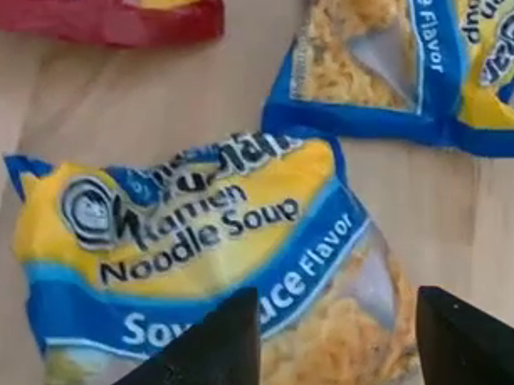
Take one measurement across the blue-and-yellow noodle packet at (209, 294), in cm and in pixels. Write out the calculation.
Actual span ≈ 11.4 cm
Opposite edges: (29, 312), (403, 276)
Span in pixels = sqrt((403 - 29)^2 + (312 - 276)^2) = 376 px
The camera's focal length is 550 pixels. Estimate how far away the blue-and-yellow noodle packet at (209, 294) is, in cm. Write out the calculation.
Depth = focal length * actual span / span in pixels = 550 * 11.4 / 376 = 16.7 cm
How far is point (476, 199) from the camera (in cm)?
24.2
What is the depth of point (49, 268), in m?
0.142
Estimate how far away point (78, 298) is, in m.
0.143
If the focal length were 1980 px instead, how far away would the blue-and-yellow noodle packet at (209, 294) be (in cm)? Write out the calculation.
Depth = focal length * actual span / span in pixels = 1980 * 11.4 / 376 = 60.0 cm
